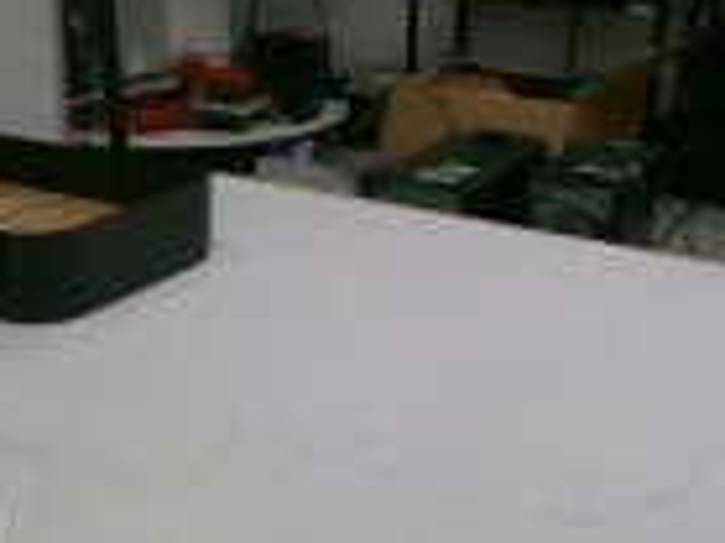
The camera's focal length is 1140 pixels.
Question: what is distance of the point at (258, 33) to the camera
Answer: 137.8 in.

Question: is the point at (419, 493) closer than 20 in to the camera
Answer: Yep.

Question: Estimate how far from the lens the point at (503, 80) is.
Answer: 113.4 in.

Question: From the point at (503, 80), how far is the point at (91, 195)?
Answer: 98.7 in.

Question: Say the depth of the point at (237, 514).
Answer: 9.9 in.

Question: Would the point at (91, 195) be farther from the viewpoint than the point at (591, 294)?
Answer: Yep.

